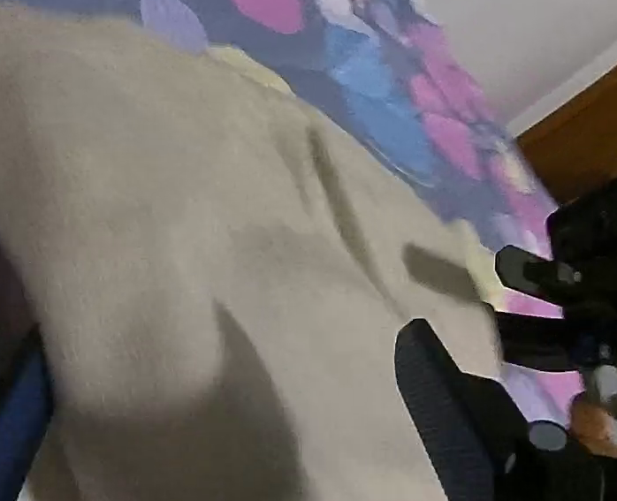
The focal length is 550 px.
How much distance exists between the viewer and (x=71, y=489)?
0.370 ft

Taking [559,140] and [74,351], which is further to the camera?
[559,140]

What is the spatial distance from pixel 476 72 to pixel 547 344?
4.868 ft

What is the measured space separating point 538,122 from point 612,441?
89.00 inches

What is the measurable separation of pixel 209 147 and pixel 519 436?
13.4 centimetres

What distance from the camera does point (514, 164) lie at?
2.480 feet

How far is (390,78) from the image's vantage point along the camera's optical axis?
0.47 metres

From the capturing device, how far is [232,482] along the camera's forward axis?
0.374ft

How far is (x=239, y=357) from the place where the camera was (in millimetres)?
132

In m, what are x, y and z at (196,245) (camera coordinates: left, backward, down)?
(0.030, -0.143, -0.001)

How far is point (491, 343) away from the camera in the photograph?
24.4 cm

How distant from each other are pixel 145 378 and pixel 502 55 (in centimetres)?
165.8

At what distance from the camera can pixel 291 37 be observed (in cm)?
34.3

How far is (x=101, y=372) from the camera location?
0.11 meters

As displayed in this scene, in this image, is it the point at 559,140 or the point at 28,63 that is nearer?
the point at 28,63

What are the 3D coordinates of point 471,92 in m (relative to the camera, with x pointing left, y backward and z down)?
(-0.257, -0.786, -0.236)

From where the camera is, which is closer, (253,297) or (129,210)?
(129,210)

